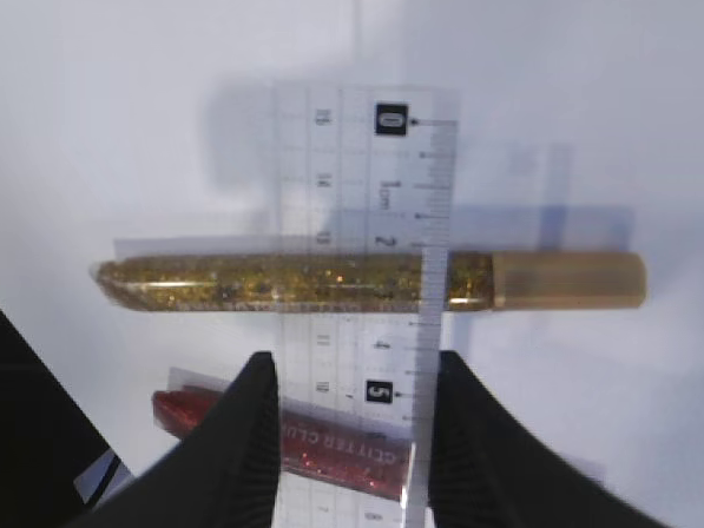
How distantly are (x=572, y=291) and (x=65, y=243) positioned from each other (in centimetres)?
13.2

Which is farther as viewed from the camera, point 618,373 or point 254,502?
point 618,373

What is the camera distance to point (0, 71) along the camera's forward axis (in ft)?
0.464

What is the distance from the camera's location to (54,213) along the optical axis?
156 mm

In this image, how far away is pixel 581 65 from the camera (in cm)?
12.0

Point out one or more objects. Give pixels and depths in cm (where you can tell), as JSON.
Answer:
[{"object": "gold glue pen", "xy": [367, 282], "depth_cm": 13.7}, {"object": "clear ruler", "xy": [367, 223]}, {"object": "red glue pen", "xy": [333, 447]}]

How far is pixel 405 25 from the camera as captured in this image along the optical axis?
0.400 ft

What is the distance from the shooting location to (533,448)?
82 mm

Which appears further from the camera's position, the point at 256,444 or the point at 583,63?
the point at 583,63

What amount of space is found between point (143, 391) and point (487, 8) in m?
0.143

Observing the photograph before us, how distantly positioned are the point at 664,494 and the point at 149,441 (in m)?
0.154

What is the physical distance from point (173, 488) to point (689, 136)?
0.393ft

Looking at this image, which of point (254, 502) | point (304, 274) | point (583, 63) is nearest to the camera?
point (254, 502)

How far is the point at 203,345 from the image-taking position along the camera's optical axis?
0.551 ft

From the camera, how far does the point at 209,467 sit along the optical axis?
7.8cm

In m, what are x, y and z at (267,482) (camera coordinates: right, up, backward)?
(-0.014, -0.036, -0.097)

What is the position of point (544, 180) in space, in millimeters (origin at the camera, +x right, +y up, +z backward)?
(44, 19, -132)

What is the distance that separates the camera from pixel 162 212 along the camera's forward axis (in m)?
0.151
